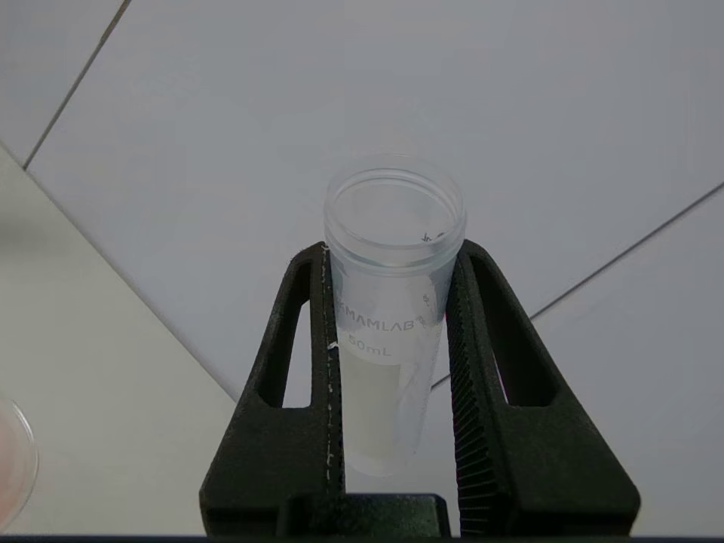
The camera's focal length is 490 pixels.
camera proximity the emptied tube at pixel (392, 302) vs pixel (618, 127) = The emptied tube at pixel (392, 302).
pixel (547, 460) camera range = 93 millimeters.
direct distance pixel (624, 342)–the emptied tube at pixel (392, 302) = 290 millimeters.
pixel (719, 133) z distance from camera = 318 millimeters.
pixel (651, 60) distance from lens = 316 millimeters.
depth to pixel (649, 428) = 381 millimeters.
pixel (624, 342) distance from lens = 367 millimeters.
